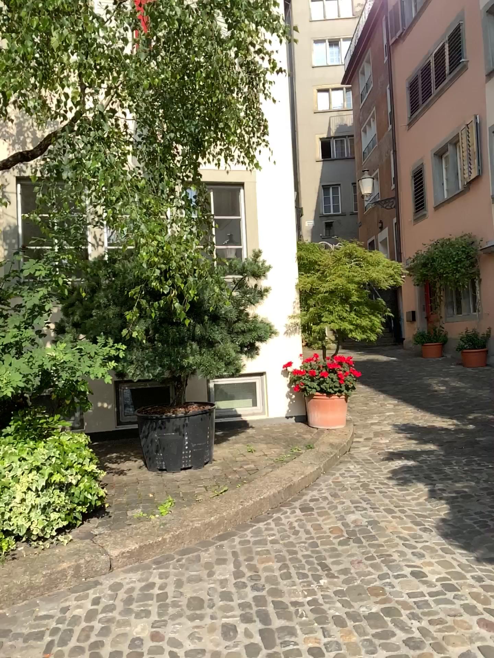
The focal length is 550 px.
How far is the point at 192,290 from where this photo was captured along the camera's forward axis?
3.83 m

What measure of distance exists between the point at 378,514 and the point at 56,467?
2.19 metres

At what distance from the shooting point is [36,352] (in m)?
3.69

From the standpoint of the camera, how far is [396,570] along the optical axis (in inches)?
117

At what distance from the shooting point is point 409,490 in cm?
431

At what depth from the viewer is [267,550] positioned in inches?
132

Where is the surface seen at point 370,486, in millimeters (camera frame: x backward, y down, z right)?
(-4465, 1291, 995)

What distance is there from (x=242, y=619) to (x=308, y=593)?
0.40m

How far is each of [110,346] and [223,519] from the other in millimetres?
1518

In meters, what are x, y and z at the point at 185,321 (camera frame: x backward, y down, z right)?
(-4.53, -0.05, -0.52)

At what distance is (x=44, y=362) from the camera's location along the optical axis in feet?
12.1

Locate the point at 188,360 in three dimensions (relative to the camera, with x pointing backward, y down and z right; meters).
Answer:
(-4.55, 0.27, -0.50)

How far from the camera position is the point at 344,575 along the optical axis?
116 inches

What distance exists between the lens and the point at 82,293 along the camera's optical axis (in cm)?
443

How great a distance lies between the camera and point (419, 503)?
4027 mm
